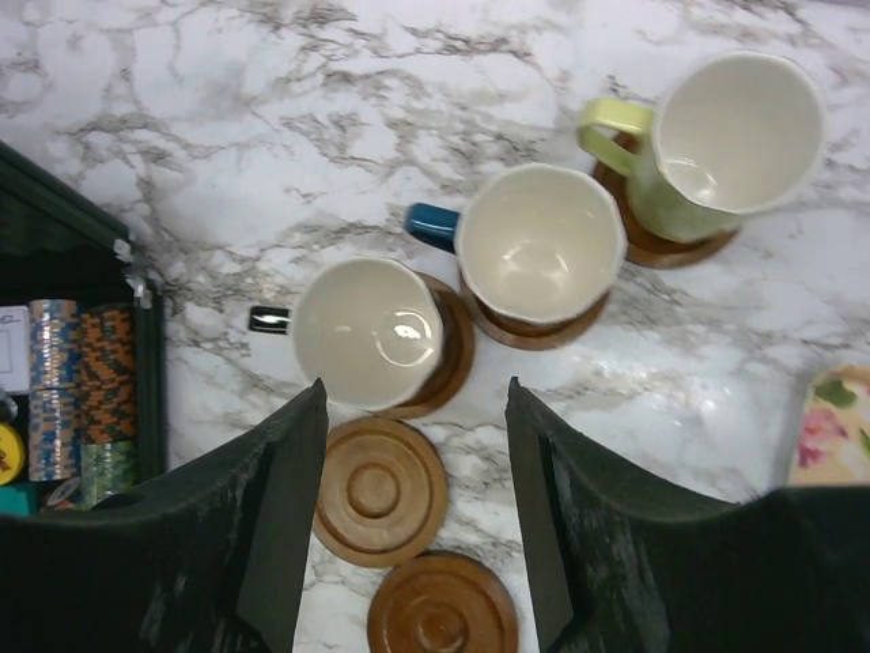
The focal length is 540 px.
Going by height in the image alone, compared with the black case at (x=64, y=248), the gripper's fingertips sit lower.
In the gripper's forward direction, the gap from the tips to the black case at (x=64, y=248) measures 8.7 inches.
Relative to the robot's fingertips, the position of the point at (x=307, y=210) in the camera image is higher.
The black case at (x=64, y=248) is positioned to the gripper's left.
